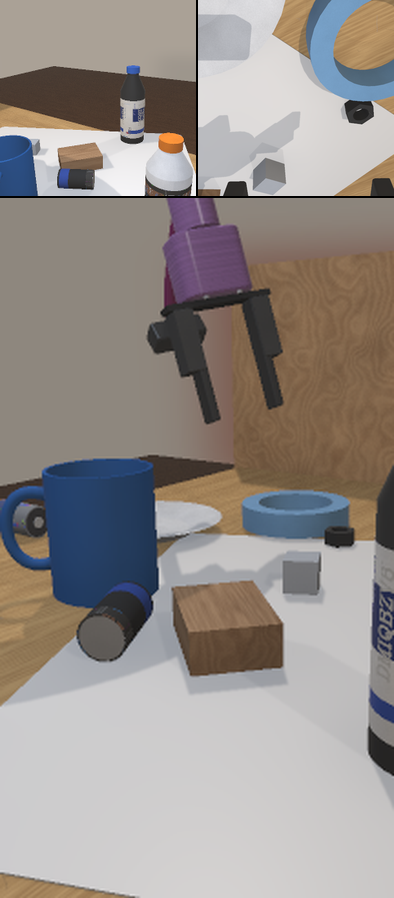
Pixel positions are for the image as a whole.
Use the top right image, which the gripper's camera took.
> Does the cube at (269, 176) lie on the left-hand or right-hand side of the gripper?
left
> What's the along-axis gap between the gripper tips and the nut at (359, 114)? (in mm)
136
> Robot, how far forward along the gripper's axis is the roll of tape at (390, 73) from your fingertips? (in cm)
12
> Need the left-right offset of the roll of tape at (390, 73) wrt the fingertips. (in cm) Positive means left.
-7
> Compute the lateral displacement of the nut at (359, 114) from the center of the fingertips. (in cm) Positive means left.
-5
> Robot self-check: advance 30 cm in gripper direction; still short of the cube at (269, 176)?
no
